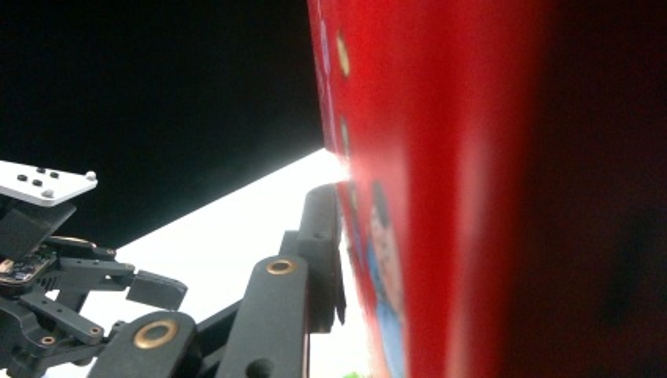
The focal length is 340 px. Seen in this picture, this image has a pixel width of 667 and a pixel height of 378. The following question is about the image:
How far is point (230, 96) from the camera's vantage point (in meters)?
0.95

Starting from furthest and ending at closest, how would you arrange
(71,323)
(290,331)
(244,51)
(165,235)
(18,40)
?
(244,51) > (18,40) > (165,235) > (71,323) > (290,331)

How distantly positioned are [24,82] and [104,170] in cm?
24.0

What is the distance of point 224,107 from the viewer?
95.3 centimetres

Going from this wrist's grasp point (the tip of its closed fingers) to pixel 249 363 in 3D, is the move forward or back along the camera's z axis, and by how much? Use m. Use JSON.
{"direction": "back", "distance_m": 0.059}

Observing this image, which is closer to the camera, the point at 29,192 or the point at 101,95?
the point at 29,192

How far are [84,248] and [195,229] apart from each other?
0.17m

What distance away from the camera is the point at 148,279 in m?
0.26

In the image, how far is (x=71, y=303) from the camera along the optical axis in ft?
0.76

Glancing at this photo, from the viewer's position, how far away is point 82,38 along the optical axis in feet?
2.54

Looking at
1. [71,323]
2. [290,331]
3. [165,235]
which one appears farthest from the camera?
[165,235]

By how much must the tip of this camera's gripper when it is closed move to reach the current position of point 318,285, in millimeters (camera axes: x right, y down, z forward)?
(-12, 18, -26)

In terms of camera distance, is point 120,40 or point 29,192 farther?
point 120,40

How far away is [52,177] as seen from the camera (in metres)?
0.21

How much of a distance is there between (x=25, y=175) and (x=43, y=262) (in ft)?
0.18

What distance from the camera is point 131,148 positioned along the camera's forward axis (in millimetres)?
873

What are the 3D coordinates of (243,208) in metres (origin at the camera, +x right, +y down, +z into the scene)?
(-0.118, 0.026, 0.451)

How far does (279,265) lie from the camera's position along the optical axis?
81 mm

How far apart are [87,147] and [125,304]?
0.69 meters

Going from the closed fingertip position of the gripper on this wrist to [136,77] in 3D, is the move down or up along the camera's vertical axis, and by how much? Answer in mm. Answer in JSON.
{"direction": "up", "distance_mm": 281}

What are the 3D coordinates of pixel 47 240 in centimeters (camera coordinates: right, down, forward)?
(-19.5, 3.5, 23.2)

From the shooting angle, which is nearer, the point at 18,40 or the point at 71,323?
the point at 71,323

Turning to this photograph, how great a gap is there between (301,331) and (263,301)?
1.1 centimetres

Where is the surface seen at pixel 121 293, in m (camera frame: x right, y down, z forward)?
(-0.204, 0.101, 0.328)

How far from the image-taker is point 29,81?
0.75 metres

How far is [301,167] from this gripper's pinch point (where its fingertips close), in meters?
0.44

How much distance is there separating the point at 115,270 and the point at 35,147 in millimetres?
766
